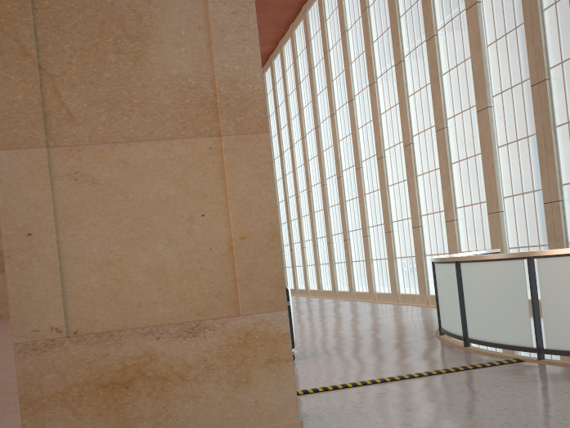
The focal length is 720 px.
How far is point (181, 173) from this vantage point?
8.23 meters

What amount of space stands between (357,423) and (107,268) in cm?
344

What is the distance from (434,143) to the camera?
2879 centimetres

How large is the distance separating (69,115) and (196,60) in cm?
156

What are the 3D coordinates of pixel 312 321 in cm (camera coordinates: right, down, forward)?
(92, 355, 2381)

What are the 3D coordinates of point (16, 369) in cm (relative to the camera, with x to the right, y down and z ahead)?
(-285, 165, 761)

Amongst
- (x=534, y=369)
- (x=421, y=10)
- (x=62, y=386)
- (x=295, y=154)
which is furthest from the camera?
(x=295, y=154)

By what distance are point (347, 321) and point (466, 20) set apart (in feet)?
37.4

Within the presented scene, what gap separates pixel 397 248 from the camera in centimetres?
3347

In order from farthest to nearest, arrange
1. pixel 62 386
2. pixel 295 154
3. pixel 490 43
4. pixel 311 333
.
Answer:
1. pixel 295 154
2. pixel 490 43
3. pixel 311 333
4. pixel 62 386

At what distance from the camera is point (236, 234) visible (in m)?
8.28

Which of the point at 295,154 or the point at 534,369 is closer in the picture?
the point at 534,369

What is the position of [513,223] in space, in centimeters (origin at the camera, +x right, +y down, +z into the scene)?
(743, 30, 2351)

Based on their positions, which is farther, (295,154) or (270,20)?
(295,154)

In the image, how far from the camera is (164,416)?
311 inches

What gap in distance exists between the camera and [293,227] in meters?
52.7

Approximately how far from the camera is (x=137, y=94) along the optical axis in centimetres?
820

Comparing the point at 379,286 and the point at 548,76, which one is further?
the point at 379,286

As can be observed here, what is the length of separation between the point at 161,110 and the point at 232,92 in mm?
836

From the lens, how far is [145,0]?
832cm

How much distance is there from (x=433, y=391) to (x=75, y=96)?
605 cm

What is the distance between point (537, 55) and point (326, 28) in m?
20.9

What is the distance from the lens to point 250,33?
853 cm
